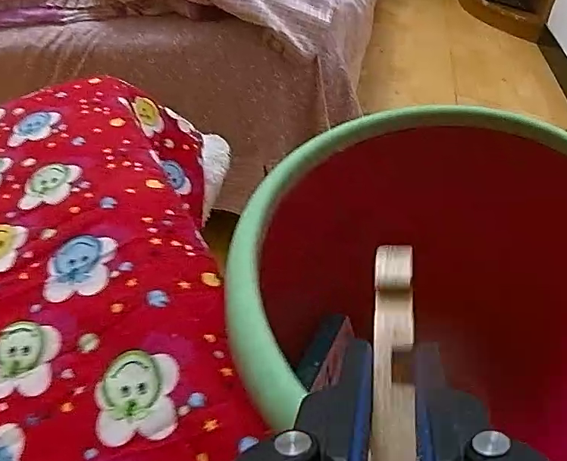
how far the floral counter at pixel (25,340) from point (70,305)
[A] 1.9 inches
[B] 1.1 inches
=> B
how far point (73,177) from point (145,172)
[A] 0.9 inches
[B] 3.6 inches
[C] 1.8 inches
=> C
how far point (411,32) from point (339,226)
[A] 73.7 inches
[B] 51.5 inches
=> A
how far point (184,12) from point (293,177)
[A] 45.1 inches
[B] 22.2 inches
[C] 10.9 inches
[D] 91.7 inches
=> B
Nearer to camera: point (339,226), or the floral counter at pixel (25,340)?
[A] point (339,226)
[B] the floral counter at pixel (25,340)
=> B
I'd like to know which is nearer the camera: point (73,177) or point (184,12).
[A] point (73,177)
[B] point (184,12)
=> A
